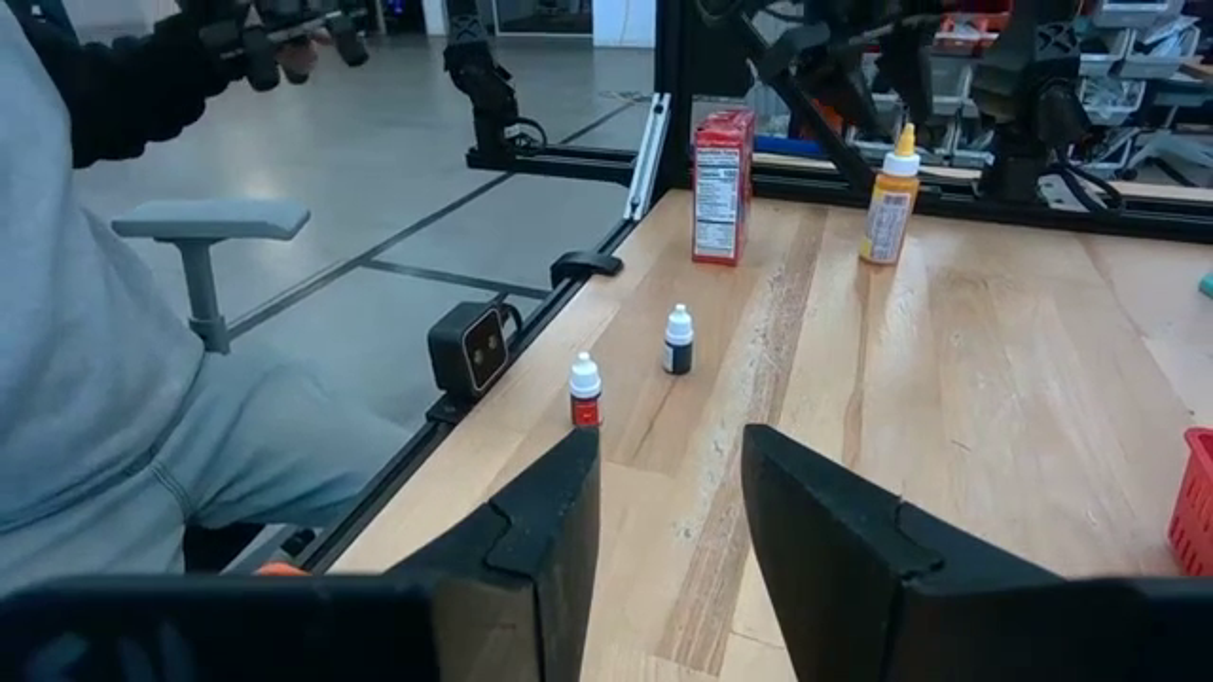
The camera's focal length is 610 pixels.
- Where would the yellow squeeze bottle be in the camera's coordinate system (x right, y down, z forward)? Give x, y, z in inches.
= (9.6, -5.1, 20.4)
